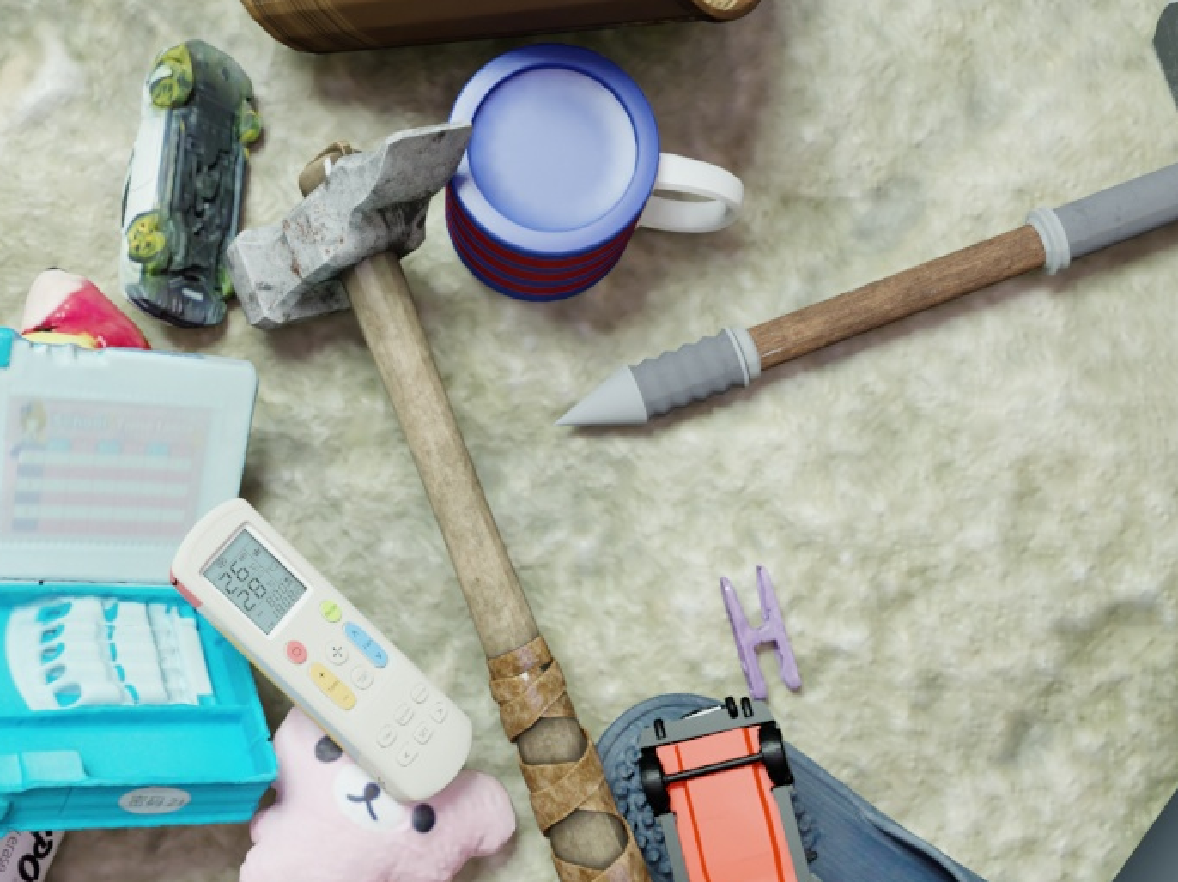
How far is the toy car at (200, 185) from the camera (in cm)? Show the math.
Opposite edges: (215, 48), (162, 320)
Real size: about 10.5 cm
Apparent size = sqrt((215 - 162)^2 + (320 - 48)^2) = 277 px
Focal length: about 1580 px
Depth = focal length * real size / apparent size = 1580 * 10.5 / 277 = 59.9 cm
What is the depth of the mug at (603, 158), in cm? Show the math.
Opposite edges: (446, 188), (743, 188)
Real size: about 11.0 cm
Apparent size = 743 - 446 = 297 px
Depth = focal length * real size / apparent size = 1580 * 11.0 / 297 = 58.5 cm
